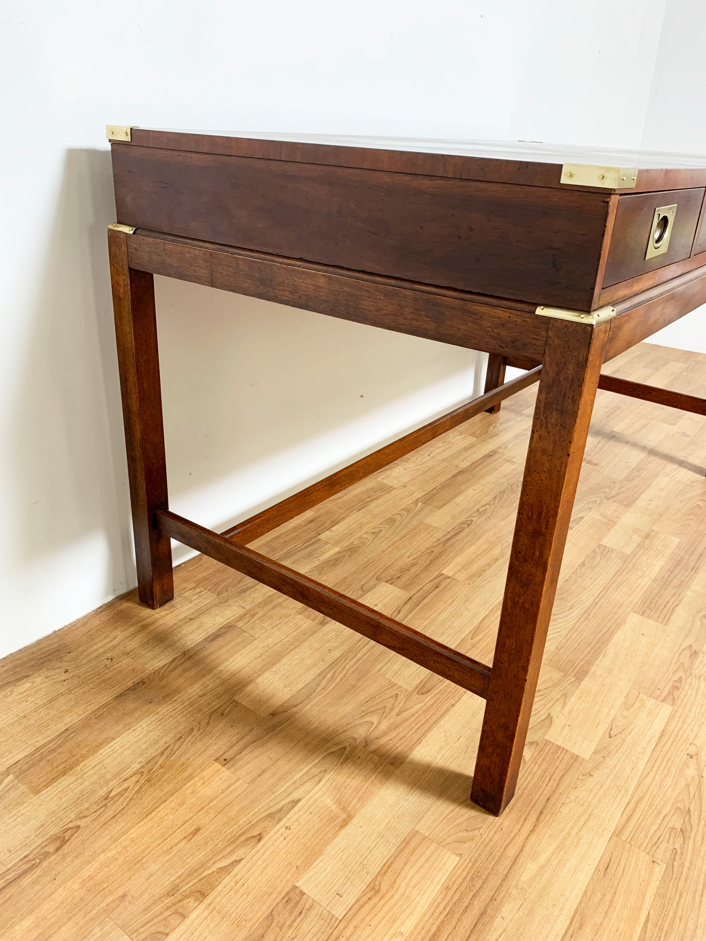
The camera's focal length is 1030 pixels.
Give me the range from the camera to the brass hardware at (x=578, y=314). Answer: Close to 104.5cm.
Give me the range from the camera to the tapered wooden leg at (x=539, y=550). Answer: Close to 115.8cm.
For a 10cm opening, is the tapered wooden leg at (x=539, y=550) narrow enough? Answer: yep
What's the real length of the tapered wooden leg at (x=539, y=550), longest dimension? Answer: 55.7cm.
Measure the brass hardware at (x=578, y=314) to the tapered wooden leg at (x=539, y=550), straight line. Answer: Roughly 27.3cm in a straight line.
